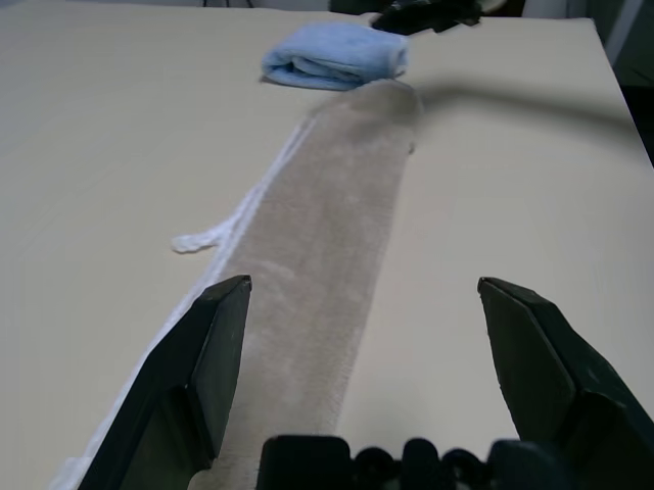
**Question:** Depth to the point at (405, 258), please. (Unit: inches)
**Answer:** Estimated at 10.9 inches.

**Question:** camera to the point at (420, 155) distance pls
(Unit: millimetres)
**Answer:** 365 millimetres from the camera.

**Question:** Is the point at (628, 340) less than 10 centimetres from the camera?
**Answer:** no

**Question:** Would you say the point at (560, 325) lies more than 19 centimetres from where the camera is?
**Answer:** no

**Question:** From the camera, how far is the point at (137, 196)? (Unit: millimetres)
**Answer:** I'd estimate 331 millimetres.

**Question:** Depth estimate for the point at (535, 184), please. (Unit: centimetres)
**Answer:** Estimated at 32.6 centimetres.

